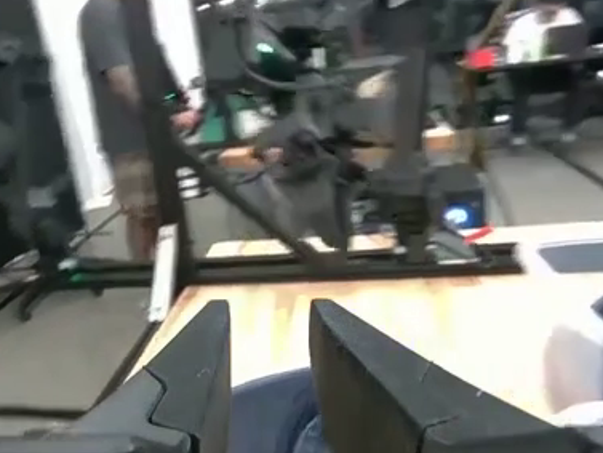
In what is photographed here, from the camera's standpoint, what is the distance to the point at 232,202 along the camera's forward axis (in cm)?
81.6

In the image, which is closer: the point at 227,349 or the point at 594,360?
the point at 227,349

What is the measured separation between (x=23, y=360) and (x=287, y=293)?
1953mm

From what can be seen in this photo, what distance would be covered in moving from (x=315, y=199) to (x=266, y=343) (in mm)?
268

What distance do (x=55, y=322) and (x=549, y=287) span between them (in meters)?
2.608

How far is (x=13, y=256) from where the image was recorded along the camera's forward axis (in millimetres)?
3147

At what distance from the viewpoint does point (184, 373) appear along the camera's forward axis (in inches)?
2.77

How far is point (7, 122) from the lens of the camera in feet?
9.988

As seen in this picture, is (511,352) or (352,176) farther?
(511,352)

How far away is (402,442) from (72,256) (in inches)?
36.68

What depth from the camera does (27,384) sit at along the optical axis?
203.9 cm

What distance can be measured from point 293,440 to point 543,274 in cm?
25.7

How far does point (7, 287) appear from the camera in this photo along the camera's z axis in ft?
9.573

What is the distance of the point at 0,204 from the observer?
2890 mm

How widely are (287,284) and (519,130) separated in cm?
474.7

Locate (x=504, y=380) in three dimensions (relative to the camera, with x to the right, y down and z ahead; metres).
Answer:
(0.210, 0.162, 0.574)

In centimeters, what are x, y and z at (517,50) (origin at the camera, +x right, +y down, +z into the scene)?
(178.6, -147.1, 468.2)

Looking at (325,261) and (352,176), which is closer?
(352,176)

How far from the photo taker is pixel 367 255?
2.845ft

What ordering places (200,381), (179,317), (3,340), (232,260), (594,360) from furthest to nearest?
(3,340)
(232,260)
(179,317)
(594,360)
(200,381)

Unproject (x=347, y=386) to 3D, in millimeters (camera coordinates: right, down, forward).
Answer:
(7, 25, 84)

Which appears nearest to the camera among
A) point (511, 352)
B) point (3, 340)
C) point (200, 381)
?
point (200, 381)

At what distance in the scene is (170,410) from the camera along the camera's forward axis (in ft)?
0.198
